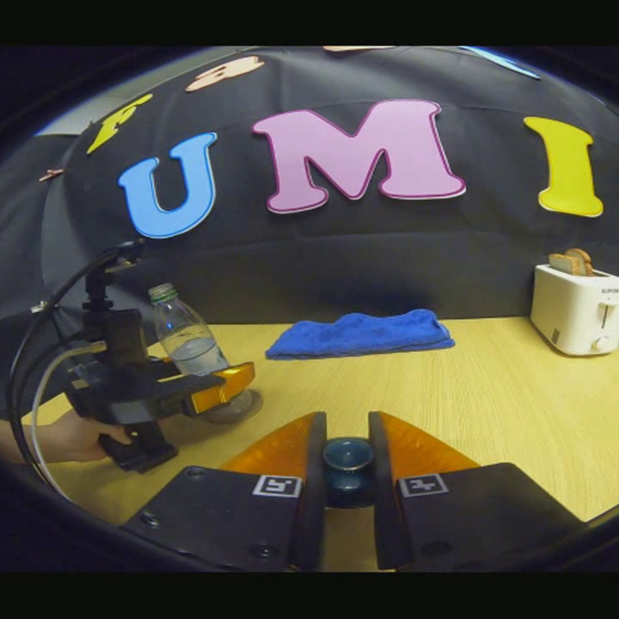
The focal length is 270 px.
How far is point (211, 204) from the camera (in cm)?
49.6
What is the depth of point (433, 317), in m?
0.54
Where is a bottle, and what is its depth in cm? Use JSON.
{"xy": [185, 336], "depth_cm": 23.7}
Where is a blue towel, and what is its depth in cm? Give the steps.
Pixel: (361, 334)
Endpoints: (277, 339), (446, 328)
Span in pixels = √((446 − 277)² + (339 − 328)²) = 169 px
Actual span ≈ 32.9 cm
Depth = focal length × actual span ÷ span in pixels = 270 × 32.9 ÷ 169 = 52.6 cm
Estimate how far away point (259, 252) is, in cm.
55.1
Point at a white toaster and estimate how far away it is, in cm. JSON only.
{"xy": [579, 302], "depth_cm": 30.3}
